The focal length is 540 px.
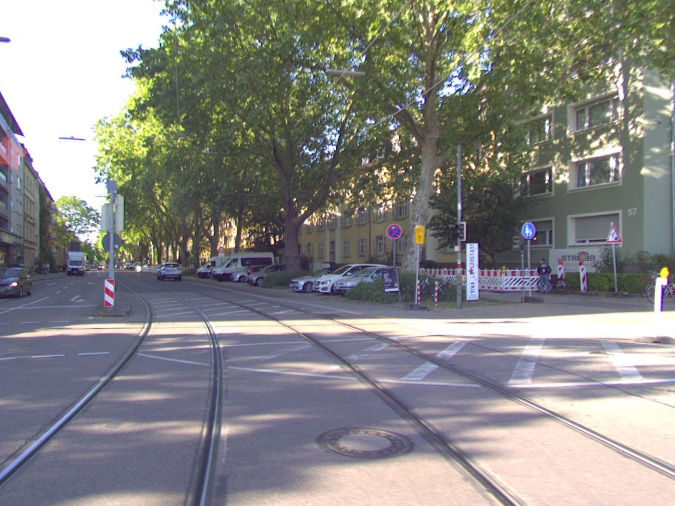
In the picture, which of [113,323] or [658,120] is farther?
[658,120]

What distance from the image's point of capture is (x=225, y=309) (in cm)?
1879

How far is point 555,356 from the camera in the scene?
9152 mm

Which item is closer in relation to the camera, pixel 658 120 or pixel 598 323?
pixel 598 323

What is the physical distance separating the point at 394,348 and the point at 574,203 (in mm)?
22652

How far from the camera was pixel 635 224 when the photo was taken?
2629 cm

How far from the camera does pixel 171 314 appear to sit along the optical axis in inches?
664

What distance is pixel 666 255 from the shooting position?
23495mm

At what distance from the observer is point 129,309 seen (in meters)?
18.7

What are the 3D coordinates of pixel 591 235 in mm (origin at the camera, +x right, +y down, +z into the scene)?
(12842, -850, 28856)

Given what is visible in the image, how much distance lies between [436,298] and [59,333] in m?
12.7

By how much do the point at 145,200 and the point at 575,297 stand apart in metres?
54.8

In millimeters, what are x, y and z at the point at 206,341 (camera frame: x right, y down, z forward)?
(-2676, 1755, 10666)

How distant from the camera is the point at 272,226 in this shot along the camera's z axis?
69.8 metres

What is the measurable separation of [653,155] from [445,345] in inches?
820

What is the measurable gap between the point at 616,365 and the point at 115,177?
76.2 meters

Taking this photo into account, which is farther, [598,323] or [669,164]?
[669,164]

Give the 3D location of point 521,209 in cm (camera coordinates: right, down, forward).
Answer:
(974, -224, 3000)

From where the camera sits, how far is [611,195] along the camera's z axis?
27.4m

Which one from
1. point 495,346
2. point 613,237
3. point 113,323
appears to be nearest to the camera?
point 495,346

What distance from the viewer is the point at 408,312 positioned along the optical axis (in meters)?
18.4

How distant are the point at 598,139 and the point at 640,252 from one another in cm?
578

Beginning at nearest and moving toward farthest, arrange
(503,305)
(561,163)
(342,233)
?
(503,305), (561,163), (342,233)
